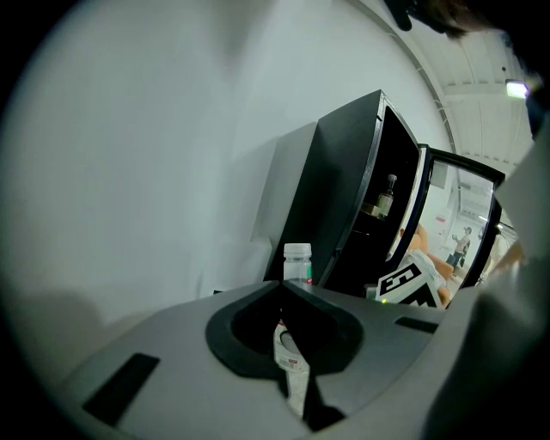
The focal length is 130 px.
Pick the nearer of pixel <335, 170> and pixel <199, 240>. Pixel <335, 170>.
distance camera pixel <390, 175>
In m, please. 0.434 meters.
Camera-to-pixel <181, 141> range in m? 0.346 meters.
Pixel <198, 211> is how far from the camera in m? 0.444 meters.
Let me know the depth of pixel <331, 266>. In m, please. 0.361 meters.
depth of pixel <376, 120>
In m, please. 0.251 meters.
